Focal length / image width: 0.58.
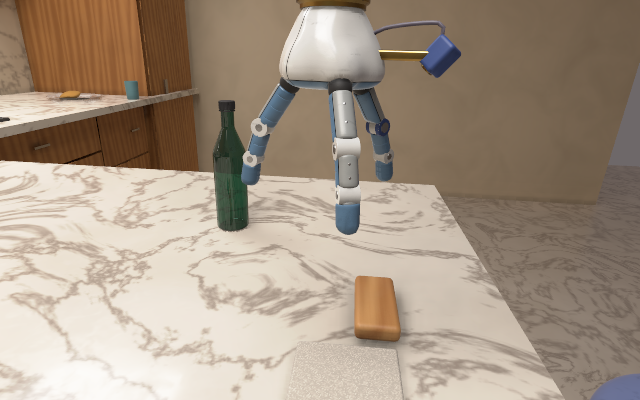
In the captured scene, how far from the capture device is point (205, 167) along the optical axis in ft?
12.727

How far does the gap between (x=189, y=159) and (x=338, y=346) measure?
337.6 centimetres

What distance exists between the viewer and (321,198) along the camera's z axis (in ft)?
3.351

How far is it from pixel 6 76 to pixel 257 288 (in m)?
3.060

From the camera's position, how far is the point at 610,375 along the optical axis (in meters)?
1.649

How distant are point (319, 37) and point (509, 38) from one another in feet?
11.740

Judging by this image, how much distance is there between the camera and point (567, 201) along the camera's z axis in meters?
3.669

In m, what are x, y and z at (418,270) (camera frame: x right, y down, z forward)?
(0.179, 0.128, 0.688)

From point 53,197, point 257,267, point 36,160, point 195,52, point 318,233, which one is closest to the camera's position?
point 257,267

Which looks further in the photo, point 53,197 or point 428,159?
point 428,159

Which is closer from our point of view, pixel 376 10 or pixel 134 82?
pixel 134 82

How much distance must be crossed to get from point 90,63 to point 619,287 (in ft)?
12.604

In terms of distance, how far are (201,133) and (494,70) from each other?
277.6cm

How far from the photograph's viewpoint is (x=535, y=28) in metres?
3.180

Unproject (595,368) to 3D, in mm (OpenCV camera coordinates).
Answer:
(1223, 748, 1685)

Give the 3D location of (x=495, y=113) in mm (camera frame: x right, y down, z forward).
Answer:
(1593, -785, 3445)

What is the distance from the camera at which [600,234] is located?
302.5 centimetres

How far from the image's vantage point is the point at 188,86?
3456 mm

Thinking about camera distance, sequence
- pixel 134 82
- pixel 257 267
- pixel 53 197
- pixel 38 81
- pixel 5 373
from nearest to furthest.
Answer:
pixel 5 373 → pixel 257 267 → pixel 53 197 → pixel 134 82 → pixel 38 81

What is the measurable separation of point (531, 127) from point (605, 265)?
1425 mm

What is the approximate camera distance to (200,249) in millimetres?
736

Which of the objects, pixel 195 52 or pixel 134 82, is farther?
pixel 195 52

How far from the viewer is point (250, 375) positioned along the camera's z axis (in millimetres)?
451
